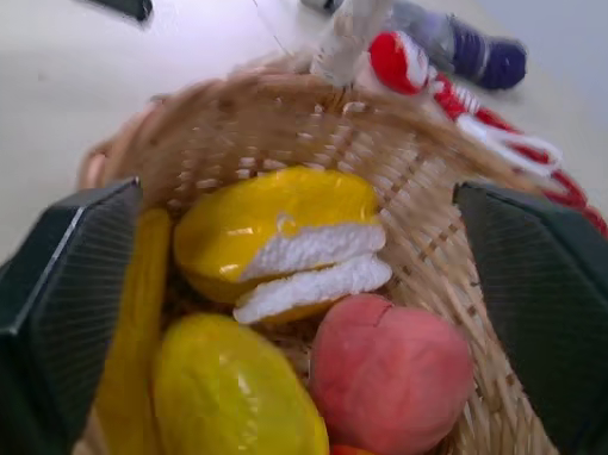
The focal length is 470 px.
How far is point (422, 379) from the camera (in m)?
0.171
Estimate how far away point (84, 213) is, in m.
0.072
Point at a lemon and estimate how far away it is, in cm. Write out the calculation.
Position in the image: (229, 394)
Opposite edges: (154, 384), (301, 384)
Span in pixels = 301 - 154 = 147 px
Physical span ≈ 4.9 cm
Depth = focal length × physical span / span in pixels = 470 × 4.9 / 147 = 15.7 cm
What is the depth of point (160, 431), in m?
0.155
